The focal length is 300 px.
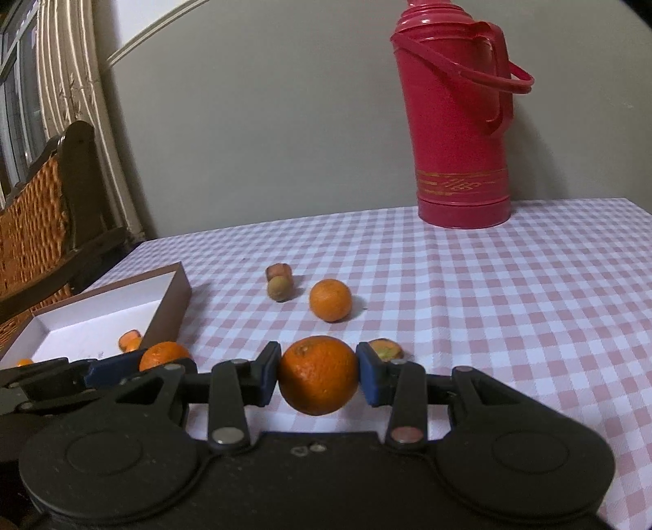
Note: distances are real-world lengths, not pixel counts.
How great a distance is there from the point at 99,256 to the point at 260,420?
66.2 centimetres

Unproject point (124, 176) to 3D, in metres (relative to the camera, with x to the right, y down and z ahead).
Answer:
(-0.519, -0.262, 0.657)

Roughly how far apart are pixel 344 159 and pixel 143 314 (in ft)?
1.382

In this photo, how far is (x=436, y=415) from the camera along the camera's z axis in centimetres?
14.7

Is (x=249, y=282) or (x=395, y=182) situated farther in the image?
(x=395, y=182)

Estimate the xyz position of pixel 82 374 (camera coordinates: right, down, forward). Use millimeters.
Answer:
(-147, 62, 139)

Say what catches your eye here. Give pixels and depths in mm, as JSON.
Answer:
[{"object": "dark wooden chair", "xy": [78, 196], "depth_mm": 570}]

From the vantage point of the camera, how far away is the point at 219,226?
67.9 centimetres

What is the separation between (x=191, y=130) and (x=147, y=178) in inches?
7.90

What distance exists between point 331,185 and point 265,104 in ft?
0.679

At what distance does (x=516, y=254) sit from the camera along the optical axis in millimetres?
295

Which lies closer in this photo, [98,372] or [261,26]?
[98,372]

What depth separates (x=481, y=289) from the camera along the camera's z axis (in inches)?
10.13

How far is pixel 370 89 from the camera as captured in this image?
0.451 m

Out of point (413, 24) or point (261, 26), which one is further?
point (261, 26)

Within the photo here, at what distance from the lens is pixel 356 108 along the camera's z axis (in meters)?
0.475

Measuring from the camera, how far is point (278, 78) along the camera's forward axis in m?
0.479

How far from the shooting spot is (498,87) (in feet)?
0.801
